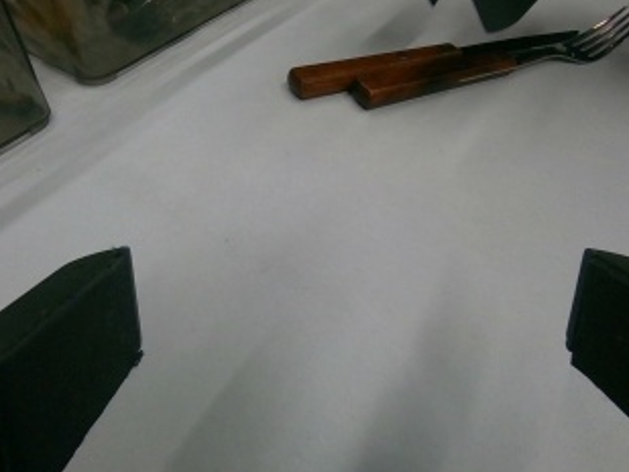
Distance between the spot at (102, 86) and the fork near (493, 68) please
(in millimeters) A rough figure will do. Number only. -> 197
For this image, determine the depth of the spot at (149, 344). (in millimeters) A rough figure will do. Number only. -> 132
Estimate the camera's range to the fork near (493, 68). (in millimeters) A rough figure will do. Number only. -> 235
What's the distance to the spot at (137, 418) from the camera position in millimeters? A rough figure will do. Number only. -> 119
how far apart the spot at (332, 31) and the spot at (149, 344)
(in millimeters) A rough figure will do. Number only. -> 206
I'm checking: the spot at (102, 86) further than 400 millimeters from the camera? -> Nope
